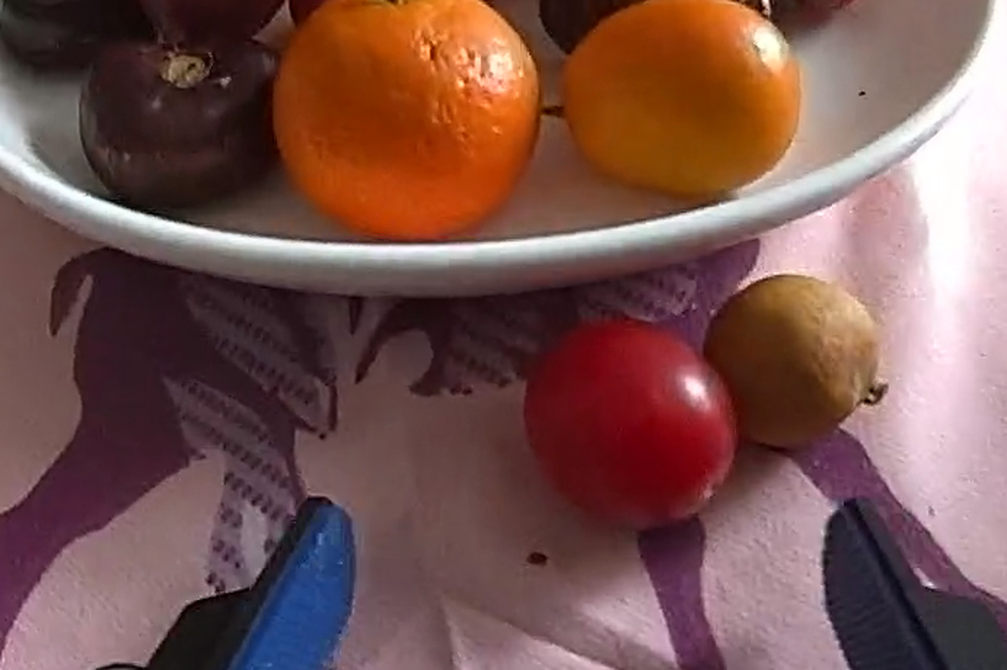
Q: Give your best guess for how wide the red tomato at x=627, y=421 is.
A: It measures about 0.030 m.
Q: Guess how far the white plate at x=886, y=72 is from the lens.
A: Roughly 0.183 m from the viewpoint.
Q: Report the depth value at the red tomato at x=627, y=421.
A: Maybe 0.120 m.
